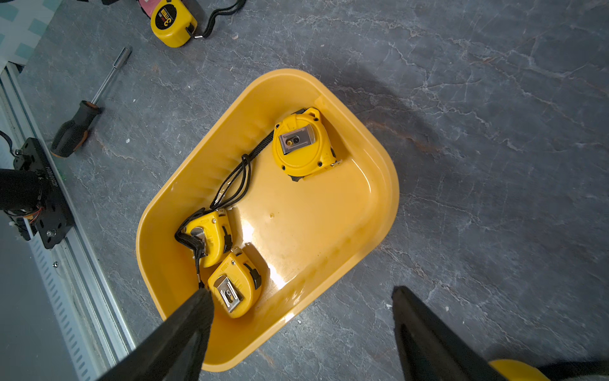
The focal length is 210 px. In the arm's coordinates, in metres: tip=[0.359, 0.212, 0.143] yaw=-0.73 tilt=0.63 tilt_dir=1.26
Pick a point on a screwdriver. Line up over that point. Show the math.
Screwdriver: pixel (73, 132)
Spot straight below the gripper: (335, 252)
Gap right in the picture: about -0.406 m
Gap up in the picture: about 0.146 m
Picture right, in the arm's axes = (cos(yaw), sin(yaw)) = (cos(-0.73), sin(-0.73)) = (0.745, -0.667)
Picture up, in the arm's axes = (-sin(yaw), cos(yaw)) = (0.667, 0.745)
Move = gap right * picture right + gap up * picture up = -0.406 * (0.745, -0.667) + 0.146 * (0.667, 0.745) = (-0.205, 0.380) m
Goal = tip + move = (0.359, 0.212) + (-0.205, 0.380) = (0.154, 0.592) m
Length of the move = sqrt((-0.205)^2 + 0.380^2) = 0.432 m
Lined up already (within 0.02 m)? 0.432 >= 0.02, so no
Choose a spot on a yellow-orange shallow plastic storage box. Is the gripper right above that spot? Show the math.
Yellow-orange shallow plastic storage box: pixel (307, 226)
Spot straight below the gripper: (335, 252)
Gap right in the picture: about -0.031 m
Gap up in the picture: about 0.022 m
Picture right, in the arm's axes = (cos(yaw), sin(yaw)) = (cos(-0.73), sin(-0.73)) = (0.745, -0.667)
Picture up, in the arm's axes = (-sin(yaw), cos(yaw)) = (0.667, 0.745)
Move = gap right * picture right + gap up * picture up = -0.031 * (0.745, -0.667) + 0.022 * (0.667, 0.745) = (-0.008, 0.037) m
Goal = tip + move = (0.359, 0.212) + (-0.008, 0.037) = (0.351, 0.249) m
Length of the move = sqrt((-0.008)^2 + 0.037^2) = 0.038 m
Lined up (within 0.02 m)? 0.038 >= 0.02, so no
